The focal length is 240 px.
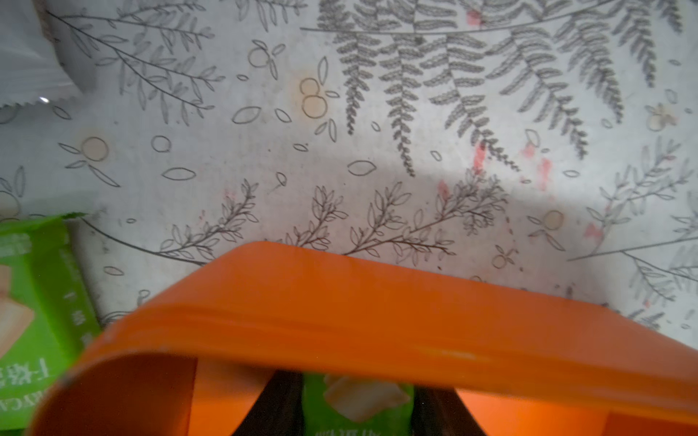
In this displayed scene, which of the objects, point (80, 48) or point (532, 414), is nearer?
point (80, 48)

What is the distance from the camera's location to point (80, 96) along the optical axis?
81 mm

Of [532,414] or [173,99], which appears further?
[532,414]

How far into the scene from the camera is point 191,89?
8.4 cm

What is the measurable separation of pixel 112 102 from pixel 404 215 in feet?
0.357

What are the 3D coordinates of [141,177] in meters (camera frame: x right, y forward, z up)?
(-0.075, 0.087, 0.014)

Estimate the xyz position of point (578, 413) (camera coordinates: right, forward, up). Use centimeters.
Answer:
(10.4, 11.1, -8.3)

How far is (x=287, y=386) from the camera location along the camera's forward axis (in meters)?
0.072

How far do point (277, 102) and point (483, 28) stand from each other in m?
0.078

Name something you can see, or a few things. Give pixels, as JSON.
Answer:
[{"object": "green packet", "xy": [358, 422]}]

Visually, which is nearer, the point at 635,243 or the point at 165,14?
the point at 165,14

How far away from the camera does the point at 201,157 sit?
87 millimetres

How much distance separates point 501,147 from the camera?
9.4cm

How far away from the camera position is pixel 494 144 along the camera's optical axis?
3.70 inches

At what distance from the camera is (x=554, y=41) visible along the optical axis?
91 millimetres

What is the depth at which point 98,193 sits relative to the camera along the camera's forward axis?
0.284 ft

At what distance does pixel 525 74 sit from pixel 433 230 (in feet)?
0.211

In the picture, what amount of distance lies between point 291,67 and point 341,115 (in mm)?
23
